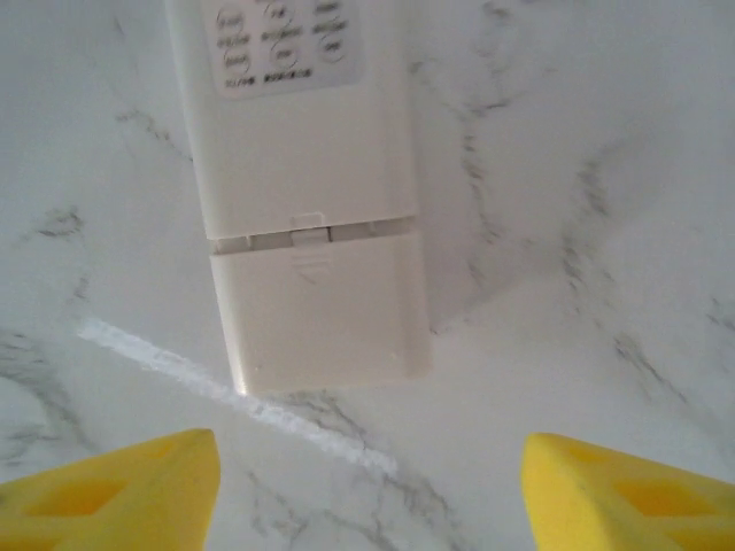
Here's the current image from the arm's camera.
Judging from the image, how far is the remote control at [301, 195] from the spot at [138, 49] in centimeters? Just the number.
6.2
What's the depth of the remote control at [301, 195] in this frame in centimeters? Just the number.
11.0
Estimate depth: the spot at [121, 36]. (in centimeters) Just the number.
12.0
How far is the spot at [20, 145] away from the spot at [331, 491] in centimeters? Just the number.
13.8
